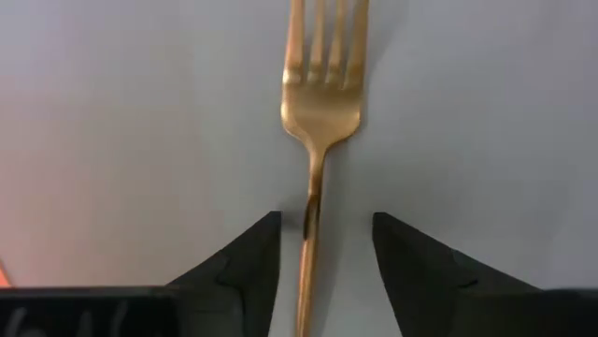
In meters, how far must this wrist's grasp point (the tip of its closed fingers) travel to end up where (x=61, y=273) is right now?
0.10

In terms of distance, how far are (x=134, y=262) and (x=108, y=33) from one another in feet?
0.24

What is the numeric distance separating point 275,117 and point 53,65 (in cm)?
6.4

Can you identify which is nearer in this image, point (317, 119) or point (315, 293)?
point (317, 119)

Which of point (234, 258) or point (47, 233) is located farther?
point (47, 233)

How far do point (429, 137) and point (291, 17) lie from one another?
0.160 ft

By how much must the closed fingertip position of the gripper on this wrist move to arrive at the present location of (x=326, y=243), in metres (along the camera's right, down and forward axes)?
(-0.002, 0.005, -0.010)

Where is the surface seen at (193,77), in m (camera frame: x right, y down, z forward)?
(-0.030, -0.026, 0.083)

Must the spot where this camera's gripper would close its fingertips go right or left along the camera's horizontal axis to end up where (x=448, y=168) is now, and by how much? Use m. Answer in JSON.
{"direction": "right", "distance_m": 0.032}

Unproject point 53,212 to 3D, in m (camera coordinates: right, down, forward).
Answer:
(-0.084, 0.014, 0.102)

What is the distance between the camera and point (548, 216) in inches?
3.58

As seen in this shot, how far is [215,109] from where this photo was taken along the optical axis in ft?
0.28

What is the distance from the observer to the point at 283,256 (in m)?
0.10

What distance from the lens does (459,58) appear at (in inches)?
3.00

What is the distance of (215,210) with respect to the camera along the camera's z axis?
98 mm

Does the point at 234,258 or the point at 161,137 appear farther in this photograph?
the point at 161,137

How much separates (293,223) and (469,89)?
0.06 meters

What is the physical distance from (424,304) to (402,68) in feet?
0.19

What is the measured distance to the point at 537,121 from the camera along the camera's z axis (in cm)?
8.1

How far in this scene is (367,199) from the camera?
0.305ft

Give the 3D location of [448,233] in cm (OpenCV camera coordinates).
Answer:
(4.6, 2.0, 9.5)

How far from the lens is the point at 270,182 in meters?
0.09

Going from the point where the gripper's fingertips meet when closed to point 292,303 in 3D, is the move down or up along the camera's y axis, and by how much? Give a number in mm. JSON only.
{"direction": "down", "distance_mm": 30}

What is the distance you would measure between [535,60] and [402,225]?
0.06m

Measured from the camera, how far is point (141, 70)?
83mm
